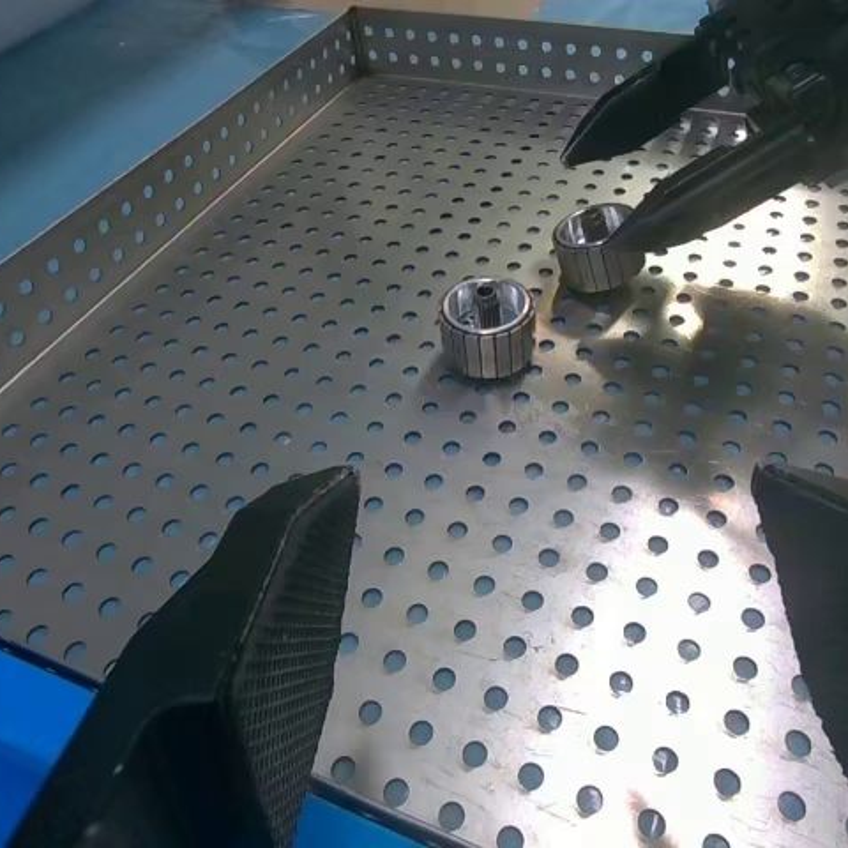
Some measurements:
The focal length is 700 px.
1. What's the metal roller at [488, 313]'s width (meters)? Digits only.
0.032
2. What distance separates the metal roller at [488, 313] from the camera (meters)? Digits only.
0.249
